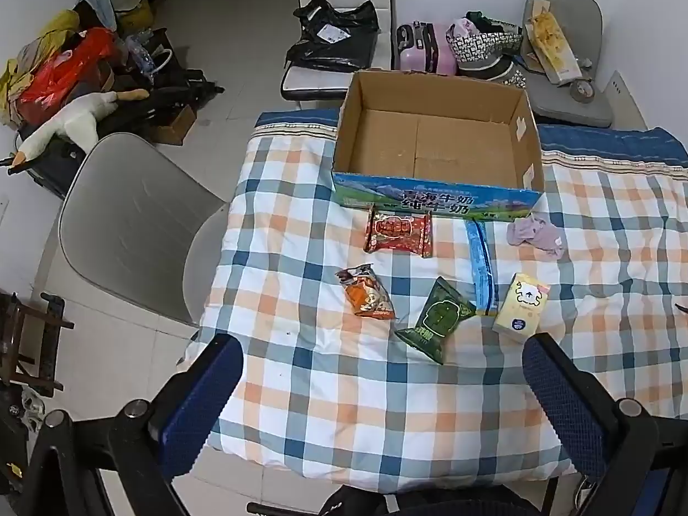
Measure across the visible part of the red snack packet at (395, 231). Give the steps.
Real span ≈ 11.2 cm
Edges: (366, 229), (432, 235)
Span in pixels = √((432 - 366)² + (235 - 229)²) = 66 px
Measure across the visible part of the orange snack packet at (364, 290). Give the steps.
Real span ≈ 8.8 cm
Edges: (353, 267), (379, 319)
Span in pixels = √((379 - 353)² + (319 - 267)²) = 58 px
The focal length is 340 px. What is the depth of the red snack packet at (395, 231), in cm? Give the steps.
Distance = focal length · real span / span in pixels = 340 · 11.2 / 66 = 57.7 cm
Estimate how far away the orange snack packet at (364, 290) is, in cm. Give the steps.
Distance = focal length · real span / span in pixels = 340 · 8.8 / 58 = 51.6 cm
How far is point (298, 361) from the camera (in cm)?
48.2
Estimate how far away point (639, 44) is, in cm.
88.9
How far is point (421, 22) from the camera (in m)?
1.311
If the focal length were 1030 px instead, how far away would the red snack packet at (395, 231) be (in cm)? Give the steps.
Distance = focal length · real span / span in pixels = 1030 · 11.2 / 66 = 174.8 cm
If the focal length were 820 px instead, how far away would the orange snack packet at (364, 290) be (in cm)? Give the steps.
Distance = focal length · real span / span in pixels = 820 · 8.8 / 58 = 124.4 cm
